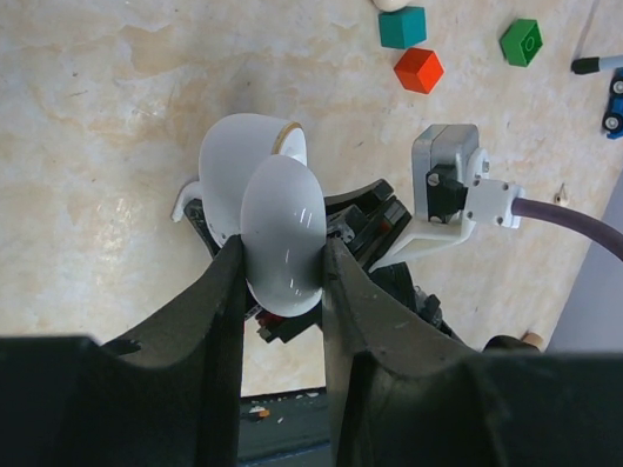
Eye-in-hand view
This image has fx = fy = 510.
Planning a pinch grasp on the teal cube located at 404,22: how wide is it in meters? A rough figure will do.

0.03 metres.

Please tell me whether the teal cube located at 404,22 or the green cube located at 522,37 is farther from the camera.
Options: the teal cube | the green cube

the green cube

